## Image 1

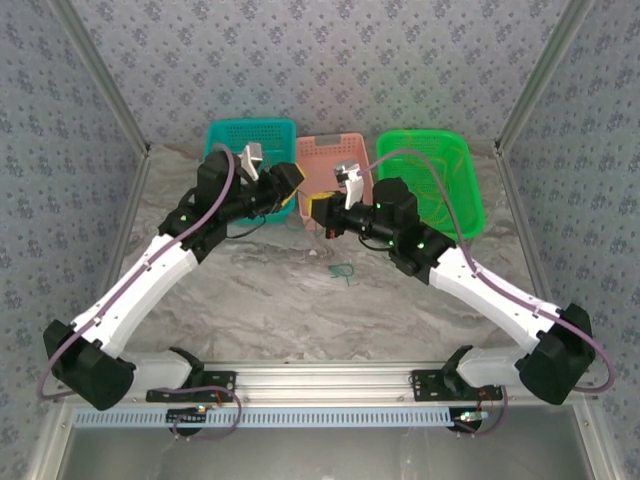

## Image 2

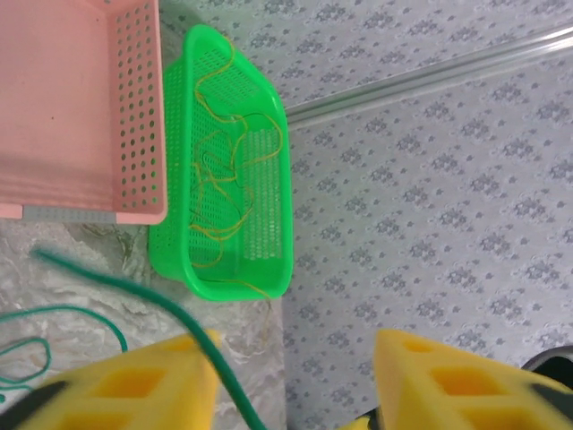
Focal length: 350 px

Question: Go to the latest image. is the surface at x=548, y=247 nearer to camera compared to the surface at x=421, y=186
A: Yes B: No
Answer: A

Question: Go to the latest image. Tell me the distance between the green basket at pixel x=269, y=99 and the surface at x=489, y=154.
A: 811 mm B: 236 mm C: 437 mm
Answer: C

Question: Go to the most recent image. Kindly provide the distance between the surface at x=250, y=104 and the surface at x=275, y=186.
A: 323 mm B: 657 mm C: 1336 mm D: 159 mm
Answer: D

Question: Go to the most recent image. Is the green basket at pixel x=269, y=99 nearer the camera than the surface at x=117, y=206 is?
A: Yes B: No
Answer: B

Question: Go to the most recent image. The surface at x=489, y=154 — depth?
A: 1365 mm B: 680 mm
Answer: B

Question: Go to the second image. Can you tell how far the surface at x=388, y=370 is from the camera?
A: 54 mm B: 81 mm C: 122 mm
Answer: B

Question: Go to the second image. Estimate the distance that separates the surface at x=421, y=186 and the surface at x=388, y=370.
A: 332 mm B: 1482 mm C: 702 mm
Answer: C

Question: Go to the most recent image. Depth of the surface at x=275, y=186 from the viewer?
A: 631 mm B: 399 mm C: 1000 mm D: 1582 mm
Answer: A

